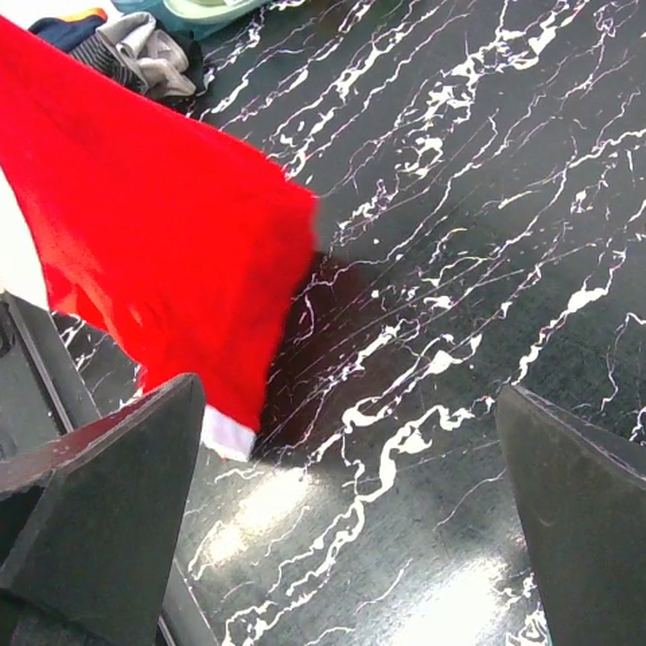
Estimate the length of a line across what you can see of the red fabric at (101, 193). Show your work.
Real span ≈ 10.4 cm
Endpoints: (48, 296), (150, 102)
Span in the image = √((150 - 48)² + (296 - 102)²) = 219 px
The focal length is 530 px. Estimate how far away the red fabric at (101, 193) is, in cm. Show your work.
Depth = focal length · real span / span in the image = 530 · 10.4 / 219 = 25.2 cm
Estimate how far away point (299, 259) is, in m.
0.39
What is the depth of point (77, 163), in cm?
22.0
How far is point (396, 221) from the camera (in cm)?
44.5
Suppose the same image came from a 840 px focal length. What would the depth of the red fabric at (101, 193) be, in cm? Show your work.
Depth = focal length · real span / span in the image = 840 · 10.4 / 219 = 39.9 cm
